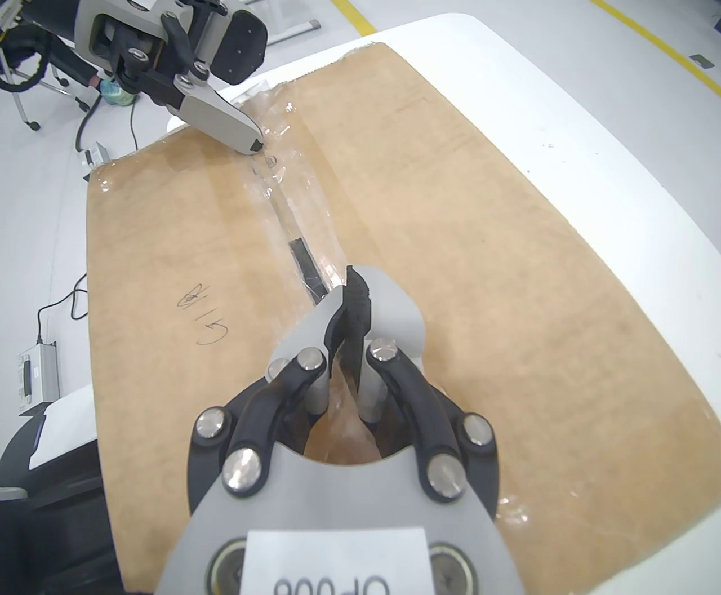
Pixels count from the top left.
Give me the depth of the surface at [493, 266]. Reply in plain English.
The depth of the surface at [493, 266] is 11.6 cm.
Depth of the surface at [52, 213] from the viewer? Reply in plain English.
From where the picture was taken, the surface at [52, 213] is about 130.5 cm away.
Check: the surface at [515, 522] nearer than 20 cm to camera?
Yes
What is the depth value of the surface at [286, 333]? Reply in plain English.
The z-distance from the camera to the surface at [286, 333] is 11.9 cm.
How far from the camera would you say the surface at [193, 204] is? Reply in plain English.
As far as I can tell, the surface at [193, 204] is 15.5 cm from the camera.
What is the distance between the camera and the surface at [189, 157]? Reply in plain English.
From where the picture was taken, the surface at [189, 157] is about 17.1 cm away.
